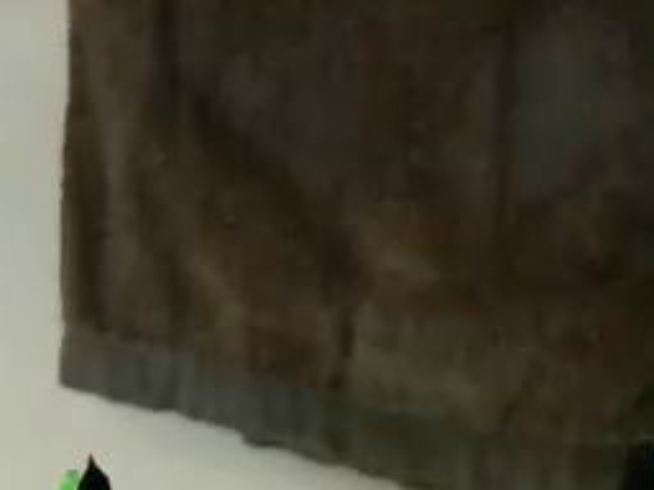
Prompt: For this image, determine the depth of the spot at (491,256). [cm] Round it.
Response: around 19 cm

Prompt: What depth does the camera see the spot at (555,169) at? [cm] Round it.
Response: around 19 cm

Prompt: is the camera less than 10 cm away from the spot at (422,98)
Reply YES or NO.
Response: NO

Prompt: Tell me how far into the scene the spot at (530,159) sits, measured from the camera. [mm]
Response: around 190 mm

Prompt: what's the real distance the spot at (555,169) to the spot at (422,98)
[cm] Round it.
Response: around 3 cm

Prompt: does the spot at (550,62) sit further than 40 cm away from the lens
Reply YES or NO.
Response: NO

